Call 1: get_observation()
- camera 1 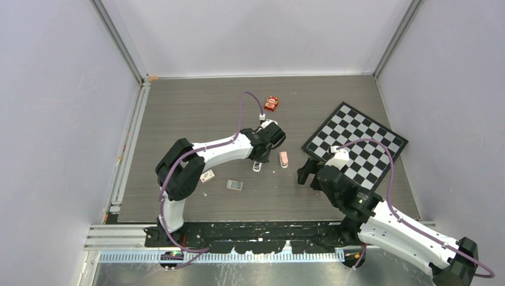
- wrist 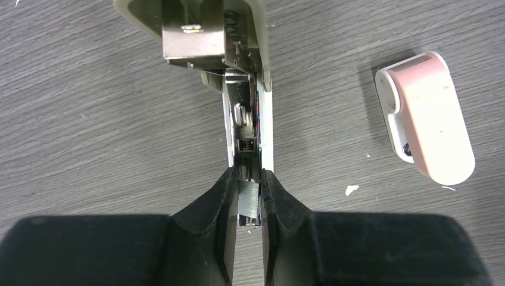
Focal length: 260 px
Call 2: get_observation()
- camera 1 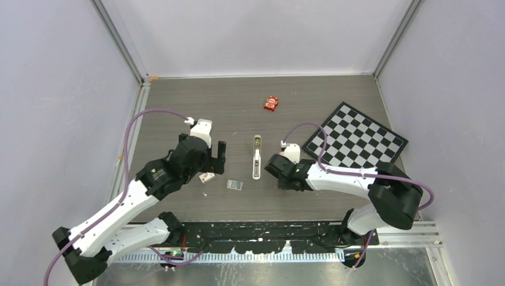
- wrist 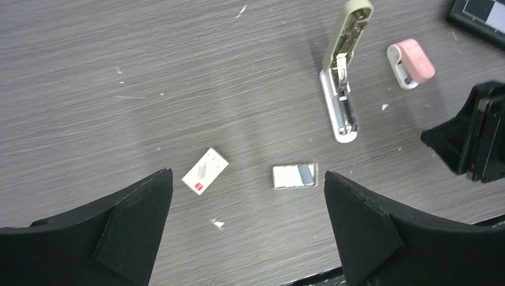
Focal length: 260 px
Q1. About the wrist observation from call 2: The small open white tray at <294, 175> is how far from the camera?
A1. 0.339 meters.

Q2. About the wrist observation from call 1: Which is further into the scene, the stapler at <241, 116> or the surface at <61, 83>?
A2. The surface at <61, 83>.

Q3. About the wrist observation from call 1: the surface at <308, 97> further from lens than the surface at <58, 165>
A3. No.

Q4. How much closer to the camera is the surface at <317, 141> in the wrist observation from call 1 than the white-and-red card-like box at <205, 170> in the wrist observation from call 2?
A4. 0.155 meters.

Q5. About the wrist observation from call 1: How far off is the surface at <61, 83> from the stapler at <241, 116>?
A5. 0.128 meters.

